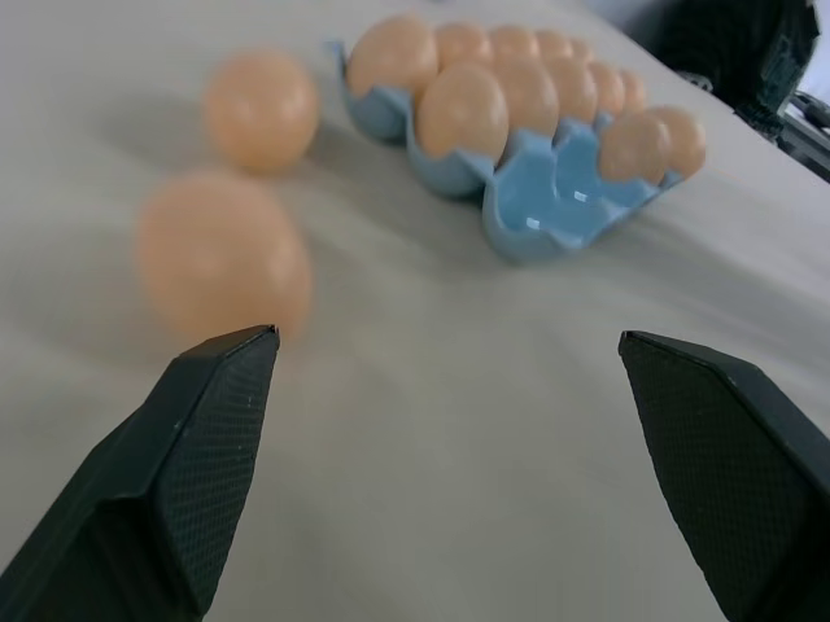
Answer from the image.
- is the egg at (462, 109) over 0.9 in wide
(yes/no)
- Yes
